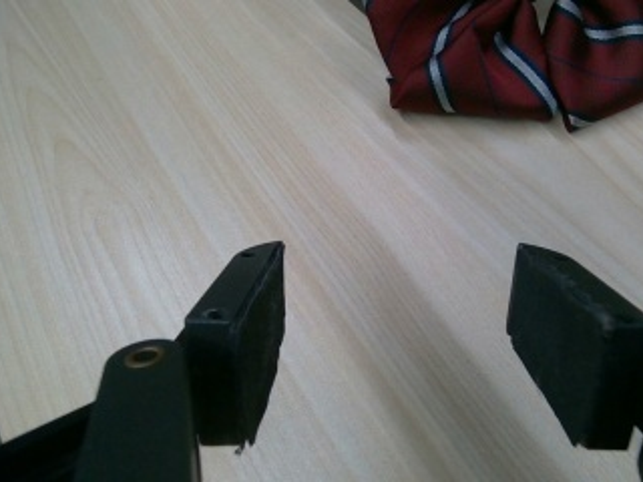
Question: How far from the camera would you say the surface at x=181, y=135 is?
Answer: 0.209 metres

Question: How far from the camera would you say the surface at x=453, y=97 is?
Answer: 0.172 metres

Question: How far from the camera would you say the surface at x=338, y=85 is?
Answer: 0.202 metres

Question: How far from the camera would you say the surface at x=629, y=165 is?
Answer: 0.162 metres

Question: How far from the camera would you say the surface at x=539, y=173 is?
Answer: 0.168 metres

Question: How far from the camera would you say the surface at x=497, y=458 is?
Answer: 0.138 metres

